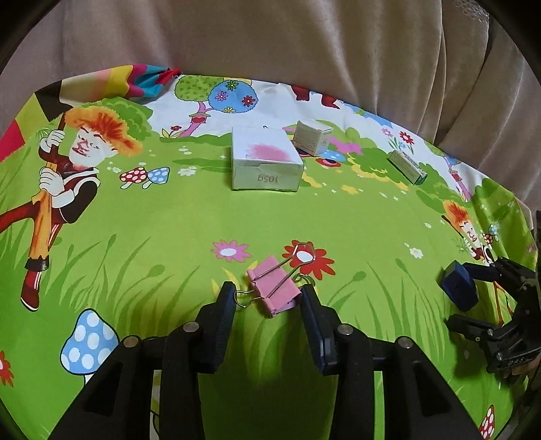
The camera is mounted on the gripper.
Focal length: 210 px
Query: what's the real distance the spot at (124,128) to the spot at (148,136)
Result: I get 4.2 cm.
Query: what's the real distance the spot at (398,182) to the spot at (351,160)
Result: I get 8.6 cm.
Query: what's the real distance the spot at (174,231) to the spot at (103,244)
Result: I get 6.7 cm.
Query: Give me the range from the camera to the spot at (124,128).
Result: It's roughly 22.3 cm from the lens.
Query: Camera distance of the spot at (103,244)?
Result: Depth: 13.3 cm.
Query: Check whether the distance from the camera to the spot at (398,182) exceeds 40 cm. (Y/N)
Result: N
